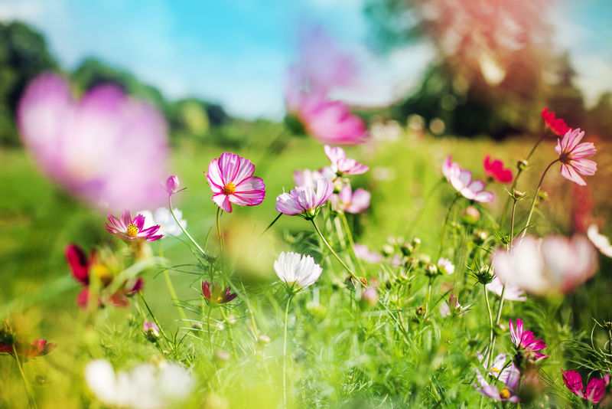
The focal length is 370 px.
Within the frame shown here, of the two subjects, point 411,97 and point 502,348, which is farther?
point 411,97

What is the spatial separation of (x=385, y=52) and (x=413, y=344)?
37.7 feet

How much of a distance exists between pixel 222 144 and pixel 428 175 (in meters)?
2.20

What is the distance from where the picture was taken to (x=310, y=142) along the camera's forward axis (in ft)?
1.15

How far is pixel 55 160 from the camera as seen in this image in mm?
203

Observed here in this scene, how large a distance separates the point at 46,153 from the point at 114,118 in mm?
39

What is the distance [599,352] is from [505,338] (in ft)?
0.36

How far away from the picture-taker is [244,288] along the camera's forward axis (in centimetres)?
38

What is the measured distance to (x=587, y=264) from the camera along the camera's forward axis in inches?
13.2

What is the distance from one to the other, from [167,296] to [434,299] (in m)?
1.33

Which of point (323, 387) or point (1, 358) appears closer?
point (323, 387)

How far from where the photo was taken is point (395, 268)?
1.85ft

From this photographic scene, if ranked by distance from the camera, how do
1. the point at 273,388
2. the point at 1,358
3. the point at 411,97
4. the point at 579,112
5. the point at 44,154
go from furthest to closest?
the point at 411,97 → the point at 579,112 → the point at 1,358 → the point at 273,388 → the point at 44,154

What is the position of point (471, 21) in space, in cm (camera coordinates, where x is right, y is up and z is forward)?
(430, 473, 973)

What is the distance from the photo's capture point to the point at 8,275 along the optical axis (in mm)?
1453

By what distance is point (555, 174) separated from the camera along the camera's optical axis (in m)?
1.06

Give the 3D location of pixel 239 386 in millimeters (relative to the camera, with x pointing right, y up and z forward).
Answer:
(-61, -166, 344)

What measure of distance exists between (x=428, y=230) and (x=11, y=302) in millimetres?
931

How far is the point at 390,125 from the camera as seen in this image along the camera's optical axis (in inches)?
134

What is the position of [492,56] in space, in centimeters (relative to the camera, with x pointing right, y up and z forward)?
(472, 375, 950)

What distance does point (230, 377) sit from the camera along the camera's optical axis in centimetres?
33

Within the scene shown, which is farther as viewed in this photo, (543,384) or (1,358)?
(1,358)

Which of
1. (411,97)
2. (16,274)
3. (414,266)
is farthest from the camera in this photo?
(411,97)
